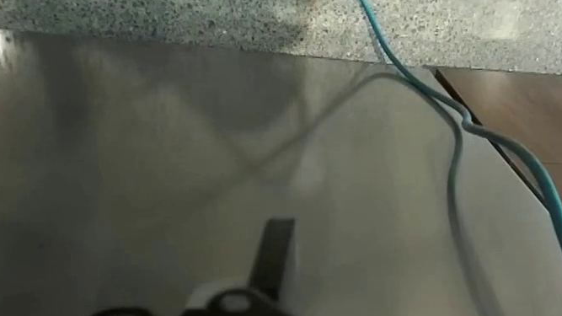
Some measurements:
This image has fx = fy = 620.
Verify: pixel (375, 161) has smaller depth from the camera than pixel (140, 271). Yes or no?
No.
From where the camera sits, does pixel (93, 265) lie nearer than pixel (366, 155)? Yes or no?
Yes.
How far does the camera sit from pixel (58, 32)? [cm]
Approximately 82.4 cm.
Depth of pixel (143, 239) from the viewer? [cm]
Approximately 41.0 cm.
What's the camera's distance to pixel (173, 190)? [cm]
Approximately 47.2 cm.
